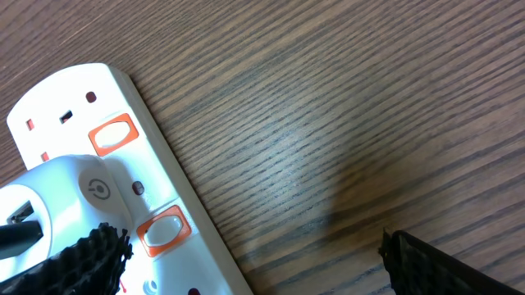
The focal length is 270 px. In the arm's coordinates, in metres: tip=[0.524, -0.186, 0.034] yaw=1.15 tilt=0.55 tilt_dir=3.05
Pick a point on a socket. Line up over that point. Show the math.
Socket: at (177, 188)
Going straight down, the gripper lands at: (275, 222)
Gap right in the image ≈ -0.046 m
Gap up in the image ≈ 0.018 m
Image right, in the arm's axes = (cos(yaw), sin(yaw)) = (cos(1.15), sin(1.15)) = (0.408, 0.913)
Image up, in the arm's axes = (-sin(yaw), cos(yaw)) = (-0.913, 0.408)
Move = gap right × image right + gap up × image up = -0.046 × (0.408, 0.913) + 0.018 × (-0.913, 0.408) = (-0.035, -0.035) m
Goal = tip + move = (0.524, -0.186) + (-0.035, -0.035) = (0.489, -0.221) m
Distance to move = √((-0.035)² + (-0.035)²) = 0.049 m
Lined up before the move (within 0.02 m)? 0.049 ≥ 0.02, so no
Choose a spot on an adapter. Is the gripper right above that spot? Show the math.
Adapter: at (57, 192)
Going straight down, the gripper lands at: (275, 222)
Gap right in the image ≈ -0.071 m
Gap up in the image ≈ 0.017 m
Image right, in the arm's axes = (cos(yaw), sin(yaw)) = (cos(1.15), sin(1.15)) = (0.408, 0.913)
Image up, in the arm's axes = (-sin(yaw), cos(yaw)) = (-0.913, 0.408)
Move = gap right × image right + gap up × image up = -0.071 × (0.408, 0.913) + 0.017 × (-0.913, 0.408) = (-0.044, -0.058) m
Goal = tip + move = (0.524, -0.186) + (-0.044, -0.058) = (0.480, -0.244) m
Distance to move = √((-0.044)² + (-0.058)²) = 0.073 m
Lined up (within 0.02 m)? 0.073 ≥ 0.02, so no
